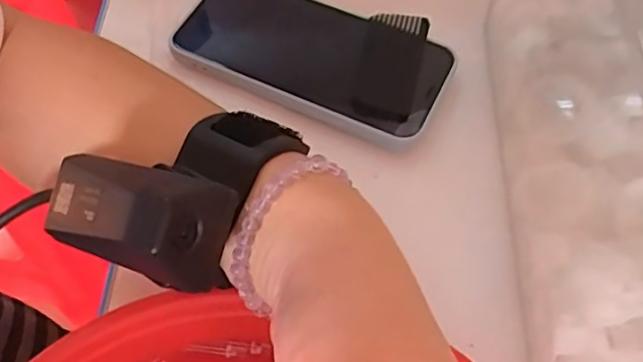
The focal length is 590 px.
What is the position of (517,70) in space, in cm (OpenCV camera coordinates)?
(9.5, -5.4, 30.9)

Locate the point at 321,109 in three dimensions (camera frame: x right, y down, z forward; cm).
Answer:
(-0.1, -3.7, 30.9)

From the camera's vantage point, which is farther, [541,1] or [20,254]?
[20,254]

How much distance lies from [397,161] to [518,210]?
61 mm

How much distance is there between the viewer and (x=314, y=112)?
0.311m

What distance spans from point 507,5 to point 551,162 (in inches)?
3.72

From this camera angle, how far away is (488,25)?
0.337 m

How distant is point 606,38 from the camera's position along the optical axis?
334mm

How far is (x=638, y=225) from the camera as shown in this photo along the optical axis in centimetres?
28.0

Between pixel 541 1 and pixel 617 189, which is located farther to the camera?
pixel 541 1

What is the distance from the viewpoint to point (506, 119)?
1.006 feet

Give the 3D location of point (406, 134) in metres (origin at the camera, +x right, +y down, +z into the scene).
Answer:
(0.042, -0.023, 0.307)

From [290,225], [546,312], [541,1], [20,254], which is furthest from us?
[20,254]

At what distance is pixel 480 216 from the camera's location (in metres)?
0.295

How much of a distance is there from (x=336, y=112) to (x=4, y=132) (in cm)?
16.2

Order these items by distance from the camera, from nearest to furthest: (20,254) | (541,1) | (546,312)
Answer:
1. (546,312)
2. (541,1)
3. (20,254)

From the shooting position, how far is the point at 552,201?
28.6 centimetres

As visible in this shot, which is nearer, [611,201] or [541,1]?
[611,201]

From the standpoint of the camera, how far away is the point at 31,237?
2.228 feet

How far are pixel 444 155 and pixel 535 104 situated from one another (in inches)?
1.88

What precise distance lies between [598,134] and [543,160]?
0.031m

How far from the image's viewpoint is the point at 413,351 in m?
0.148

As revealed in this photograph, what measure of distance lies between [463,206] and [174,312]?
0.149 meters
